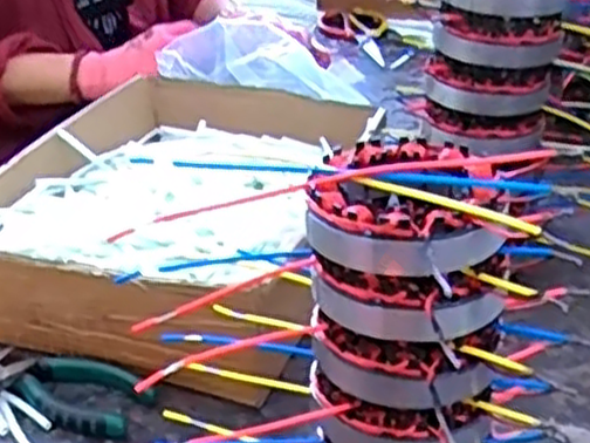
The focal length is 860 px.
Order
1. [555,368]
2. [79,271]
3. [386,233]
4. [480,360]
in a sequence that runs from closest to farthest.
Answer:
[386,233]
[480,360]
[79,271]
[555,368]

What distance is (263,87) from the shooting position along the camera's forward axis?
30.60 inches

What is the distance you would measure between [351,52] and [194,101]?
385 mm

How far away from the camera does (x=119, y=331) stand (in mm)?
546

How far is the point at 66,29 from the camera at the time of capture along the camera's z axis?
1.048 metres

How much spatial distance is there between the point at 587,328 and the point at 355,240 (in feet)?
1.042

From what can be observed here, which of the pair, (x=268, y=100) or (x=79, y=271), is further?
(x=268, y=100)

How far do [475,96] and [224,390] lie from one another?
0.262m

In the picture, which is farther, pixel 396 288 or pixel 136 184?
pixel 136 184

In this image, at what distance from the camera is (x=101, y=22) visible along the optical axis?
111.6cm

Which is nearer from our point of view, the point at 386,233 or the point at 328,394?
the point at 386,233

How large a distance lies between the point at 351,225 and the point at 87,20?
0.831 meters

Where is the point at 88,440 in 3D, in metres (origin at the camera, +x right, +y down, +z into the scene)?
(-0.123, 0.130, 0.514)

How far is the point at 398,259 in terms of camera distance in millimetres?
342

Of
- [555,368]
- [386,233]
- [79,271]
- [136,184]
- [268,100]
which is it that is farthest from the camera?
[268,100]

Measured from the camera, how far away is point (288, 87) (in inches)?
30.26

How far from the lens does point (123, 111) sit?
76.6cm

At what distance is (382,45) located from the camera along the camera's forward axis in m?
1.136

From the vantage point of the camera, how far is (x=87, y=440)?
514 mm

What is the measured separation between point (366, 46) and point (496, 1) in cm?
56.7

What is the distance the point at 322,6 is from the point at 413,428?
3.087 feet

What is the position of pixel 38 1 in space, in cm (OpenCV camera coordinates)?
(-31.3, -26.7, 104.2)

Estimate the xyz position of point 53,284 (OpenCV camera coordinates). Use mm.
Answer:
(-156, 40, 552)
